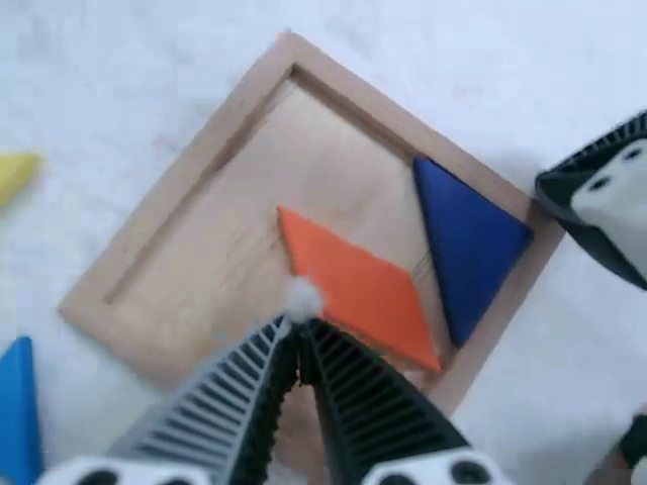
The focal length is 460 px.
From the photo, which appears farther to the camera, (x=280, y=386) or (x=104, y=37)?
(x=104, y=37)

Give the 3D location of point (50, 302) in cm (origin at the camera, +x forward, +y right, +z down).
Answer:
(15.0, -8.9, 1.9)

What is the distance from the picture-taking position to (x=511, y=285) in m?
0.155

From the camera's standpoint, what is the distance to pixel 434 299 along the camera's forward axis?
158mm

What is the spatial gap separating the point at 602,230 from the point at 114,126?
151mm

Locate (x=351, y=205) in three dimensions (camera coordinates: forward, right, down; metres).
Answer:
(0.161, 0.010, -0.013)

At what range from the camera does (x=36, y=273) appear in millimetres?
151

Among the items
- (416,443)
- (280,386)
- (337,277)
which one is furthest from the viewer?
(337,277)

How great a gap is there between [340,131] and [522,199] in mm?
68

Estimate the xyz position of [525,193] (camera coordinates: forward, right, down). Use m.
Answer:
(0.159, 0.070, -0.017)

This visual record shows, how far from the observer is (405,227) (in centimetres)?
16.1

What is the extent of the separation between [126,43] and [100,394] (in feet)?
0.397

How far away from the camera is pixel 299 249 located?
15.1 cm

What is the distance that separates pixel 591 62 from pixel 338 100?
10.1 centimetres

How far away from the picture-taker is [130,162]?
0.518ft

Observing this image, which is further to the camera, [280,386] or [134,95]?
[134,95]

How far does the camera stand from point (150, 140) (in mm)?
160

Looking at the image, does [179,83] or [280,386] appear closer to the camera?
[280,386]

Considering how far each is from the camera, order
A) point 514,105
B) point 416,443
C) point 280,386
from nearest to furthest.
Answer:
point 416,443
point 280,386
point 514,105

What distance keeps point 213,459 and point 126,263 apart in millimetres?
90

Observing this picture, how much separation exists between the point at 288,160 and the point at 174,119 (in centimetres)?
4.3

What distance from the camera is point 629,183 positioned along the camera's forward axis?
9.6 centimetres

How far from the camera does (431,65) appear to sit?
172mm
